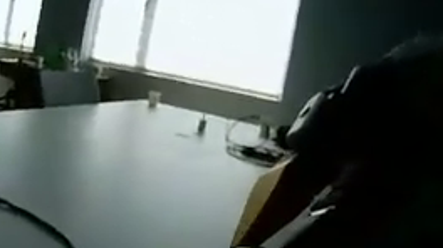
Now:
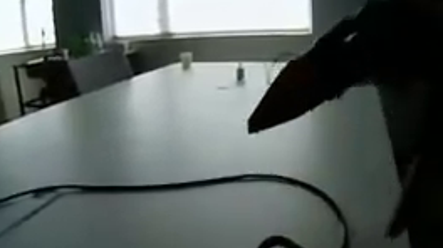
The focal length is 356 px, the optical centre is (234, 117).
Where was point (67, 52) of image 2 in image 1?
[42, 61]
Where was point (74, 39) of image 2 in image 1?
[52, 49]
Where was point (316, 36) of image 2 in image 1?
[284, 103]
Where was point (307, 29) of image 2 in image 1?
[278, 96]
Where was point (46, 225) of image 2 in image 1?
out of view
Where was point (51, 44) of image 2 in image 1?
[28, 47]
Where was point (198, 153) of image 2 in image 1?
[145, 193]
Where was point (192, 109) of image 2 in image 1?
[148, 149]
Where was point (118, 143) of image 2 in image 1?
[71, 164]
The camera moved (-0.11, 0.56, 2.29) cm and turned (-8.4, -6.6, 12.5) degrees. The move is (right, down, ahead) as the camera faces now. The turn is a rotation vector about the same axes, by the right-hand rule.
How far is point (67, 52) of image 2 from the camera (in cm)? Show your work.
Same point in image 1: (42, 61)
Lens distortion: too large to triangulate
Estimated depth ≈ 311.0 cm
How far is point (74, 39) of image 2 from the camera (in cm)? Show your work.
Same point in image 1: (52, 49)
Lens distortion: too large to triangulate
Estimated depth ≈ 319.6 cm
